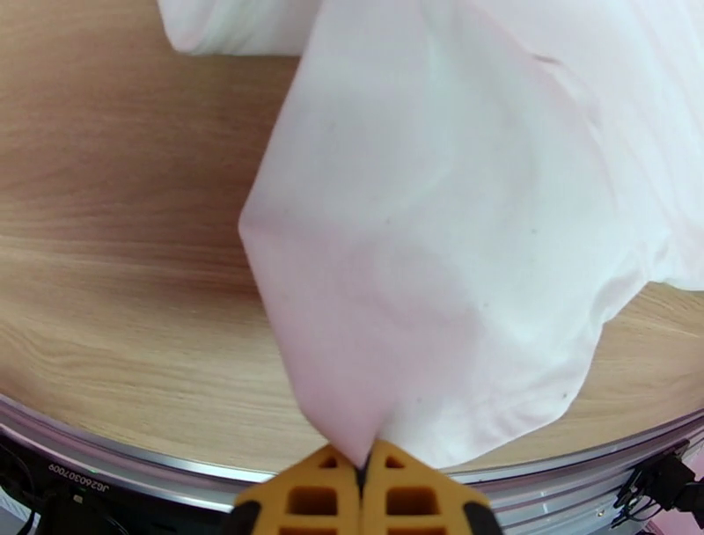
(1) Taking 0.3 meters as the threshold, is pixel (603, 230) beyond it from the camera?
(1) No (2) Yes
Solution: 1
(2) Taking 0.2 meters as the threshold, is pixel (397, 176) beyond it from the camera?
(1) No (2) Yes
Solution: 1
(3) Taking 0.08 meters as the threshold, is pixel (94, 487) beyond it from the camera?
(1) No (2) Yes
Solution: 2
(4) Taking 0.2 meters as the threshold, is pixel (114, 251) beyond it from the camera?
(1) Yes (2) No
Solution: 2
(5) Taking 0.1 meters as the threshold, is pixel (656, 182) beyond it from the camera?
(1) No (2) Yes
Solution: 2
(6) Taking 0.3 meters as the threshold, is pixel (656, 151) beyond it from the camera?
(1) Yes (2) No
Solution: 2
